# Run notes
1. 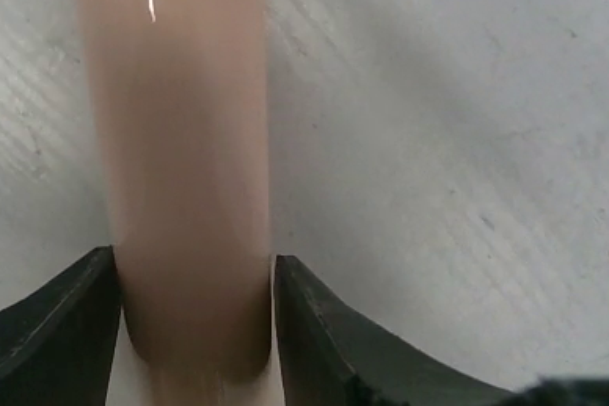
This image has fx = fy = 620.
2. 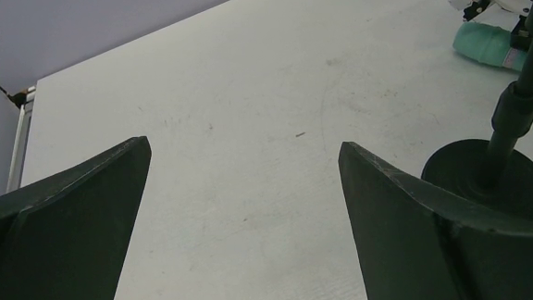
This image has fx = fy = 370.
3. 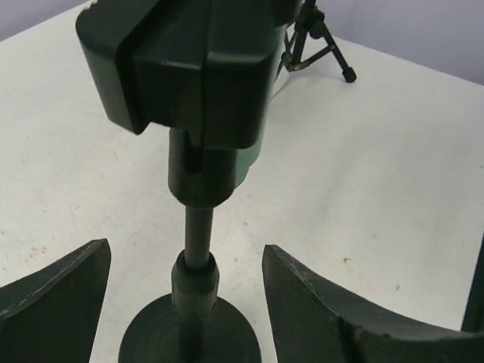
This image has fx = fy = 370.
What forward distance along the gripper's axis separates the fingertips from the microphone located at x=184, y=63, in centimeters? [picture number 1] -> 0.8 centimetres
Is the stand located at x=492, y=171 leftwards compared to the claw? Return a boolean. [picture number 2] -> false
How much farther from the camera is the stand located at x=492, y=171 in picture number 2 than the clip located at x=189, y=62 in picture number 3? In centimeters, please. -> 24.7 centimetres
